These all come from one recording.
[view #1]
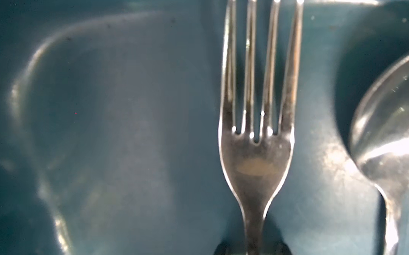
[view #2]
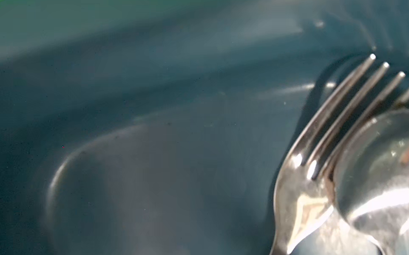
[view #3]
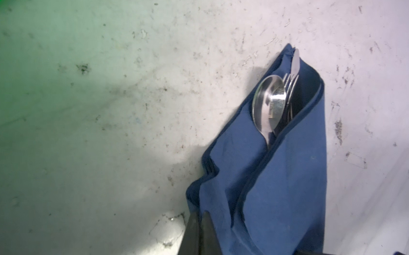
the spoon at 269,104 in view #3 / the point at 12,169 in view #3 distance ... 16.3 centimeters
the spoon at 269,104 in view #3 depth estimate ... 13.3 centimeters
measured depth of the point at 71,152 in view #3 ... 9.0 centimeters
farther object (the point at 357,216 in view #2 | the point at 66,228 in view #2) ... The point at 66,228 in view #2
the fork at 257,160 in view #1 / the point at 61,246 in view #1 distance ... 7.6 centimeters
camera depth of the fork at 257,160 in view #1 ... 7.9 centimeters
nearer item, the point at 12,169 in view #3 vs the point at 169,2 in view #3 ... The point at 12,169 in view #3
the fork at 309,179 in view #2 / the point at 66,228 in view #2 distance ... 8.3 centimeters
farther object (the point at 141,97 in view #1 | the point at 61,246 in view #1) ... The point at 61,246 in view #1
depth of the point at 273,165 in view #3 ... 13.3 centimeters
